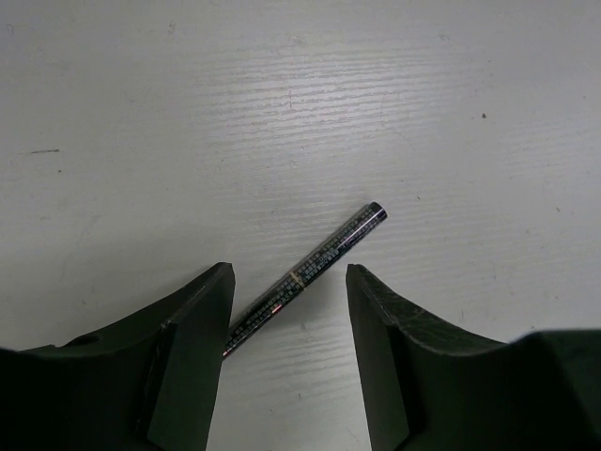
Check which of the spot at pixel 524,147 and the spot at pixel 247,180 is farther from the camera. the spot at pixel 524,147
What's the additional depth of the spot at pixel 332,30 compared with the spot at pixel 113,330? 74 mm
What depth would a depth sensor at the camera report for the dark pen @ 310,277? 160 mm
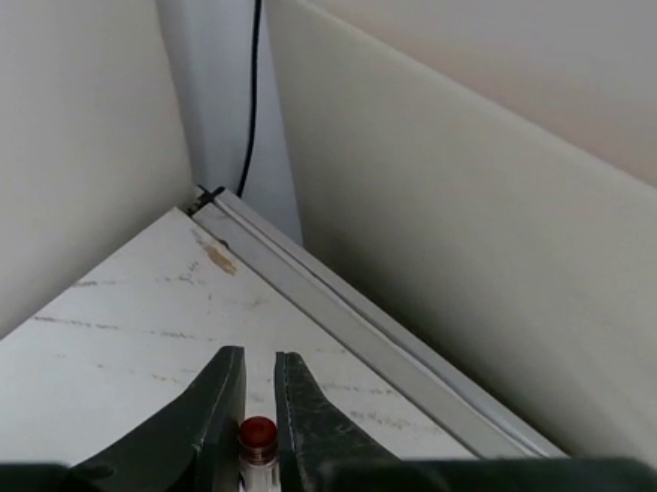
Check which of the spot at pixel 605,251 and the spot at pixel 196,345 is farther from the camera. the spot at pixel 196,345
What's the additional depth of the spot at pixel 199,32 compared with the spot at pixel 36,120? 165 mm
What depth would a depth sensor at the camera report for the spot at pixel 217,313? 392 mm
